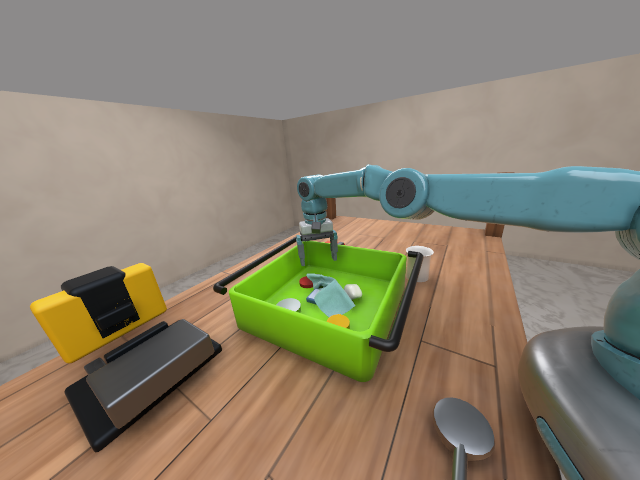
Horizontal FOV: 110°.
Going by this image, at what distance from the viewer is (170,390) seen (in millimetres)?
416

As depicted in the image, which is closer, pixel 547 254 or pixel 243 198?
pixel 547 254

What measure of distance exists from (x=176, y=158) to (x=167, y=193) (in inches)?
14.61

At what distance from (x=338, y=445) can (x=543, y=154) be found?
288.7cm

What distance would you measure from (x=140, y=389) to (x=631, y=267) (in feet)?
11.45

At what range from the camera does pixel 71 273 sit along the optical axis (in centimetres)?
178.3

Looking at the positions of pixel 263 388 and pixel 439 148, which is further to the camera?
pixel 439 148

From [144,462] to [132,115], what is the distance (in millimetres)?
2563

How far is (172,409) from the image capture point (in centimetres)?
38.9

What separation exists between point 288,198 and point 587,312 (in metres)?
3.52

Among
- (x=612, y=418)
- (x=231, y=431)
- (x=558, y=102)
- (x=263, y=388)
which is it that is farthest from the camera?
(x=558, y=102)

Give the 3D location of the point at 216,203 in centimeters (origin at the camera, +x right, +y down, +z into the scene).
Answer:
(-125.7, -44.3, 273.4)

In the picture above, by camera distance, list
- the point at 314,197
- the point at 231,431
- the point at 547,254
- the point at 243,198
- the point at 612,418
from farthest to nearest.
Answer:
1. the point at 243,198
2. the point at 547,254
3. the point at 314,197
4. the point at 231,431
5. the point at 612,418

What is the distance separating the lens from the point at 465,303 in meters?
0.59

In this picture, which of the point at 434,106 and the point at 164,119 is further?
the point at 434,106

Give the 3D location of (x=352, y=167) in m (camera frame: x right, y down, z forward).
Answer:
(0.447, -0.998, 3.098)

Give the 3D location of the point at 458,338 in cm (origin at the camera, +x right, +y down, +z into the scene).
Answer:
(29.9, 21.3, 48.7)

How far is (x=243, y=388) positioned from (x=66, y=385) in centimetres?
36.5

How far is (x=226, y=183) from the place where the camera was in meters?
2.81

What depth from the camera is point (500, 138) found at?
7.185 feet

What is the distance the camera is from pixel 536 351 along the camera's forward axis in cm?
31.0

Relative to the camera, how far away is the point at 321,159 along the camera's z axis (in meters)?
3.31

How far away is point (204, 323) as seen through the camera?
0.59 meters
